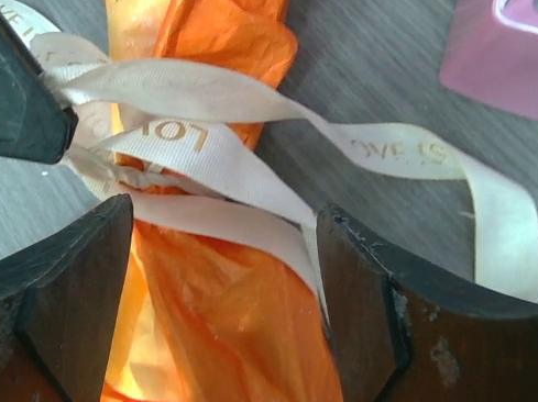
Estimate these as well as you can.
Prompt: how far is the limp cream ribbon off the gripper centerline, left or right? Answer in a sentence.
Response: The lateral shift required before the jaws line up with the limp cream ribbon is 0.4in to the left.

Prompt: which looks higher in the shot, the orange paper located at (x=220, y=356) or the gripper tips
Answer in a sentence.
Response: The gripper tips are higher in the shot.

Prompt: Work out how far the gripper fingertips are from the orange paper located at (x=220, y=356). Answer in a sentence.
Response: From the fingertips, the distance to the orange paper comes to 1.8in.

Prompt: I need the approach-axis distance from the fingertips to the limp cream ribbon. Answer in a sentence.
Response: In the pointing direction, the distance still to close between the jaws and the limp cream ribbon is 1.0in.

